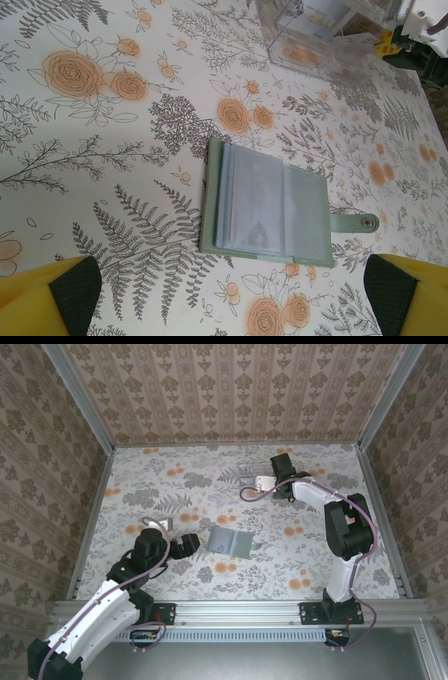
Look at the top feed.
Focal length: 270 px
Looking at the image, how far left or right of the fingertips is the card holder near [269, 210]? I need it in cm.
Roughly 3.9 cm right for the card holder near [269, 210].
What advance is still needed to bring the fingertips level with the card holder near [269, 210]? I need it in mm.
About 146 mm.
